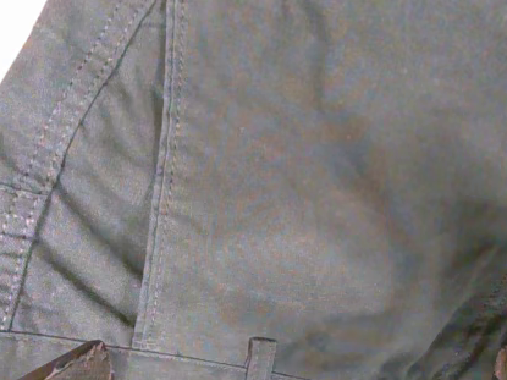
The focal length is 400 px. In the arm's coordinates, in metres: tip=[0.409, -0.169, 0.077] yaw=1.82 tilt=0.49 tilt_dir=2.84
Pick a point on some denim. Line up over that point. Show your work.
Denim: at (369, 182)
Going straight down, the gripper lands at: (251, 284)
Gap right in the picture ≈ 0.058 m
Gap up in the picture ≈ 0.048 m
Picture right, in the arm's axes = (cos(yaw), sin(yaw)) = (cos(1.82), sin(1.82)) = (-0.247, 0.969)
Picture up, in the arm's axes = (-sin(yaw), cos(yaw)) = (-0.969, -0.247)
Move = gap right × picture right + gap up × picture up = 0.058 × (-0.247, 0.969) + 0.048 × (-0.969, -0.247) = (-0.061, 0.044) m
Target = tip + move = (0.409, -0.169) + (-0.061, 0.044) = (0.348, -0.125) m
Distance to move = √((-0.061)² + 0.044²) = 0.075 m
Lined up before the move (within 0.02 m)? 0.075 ≥ 0.02, so no
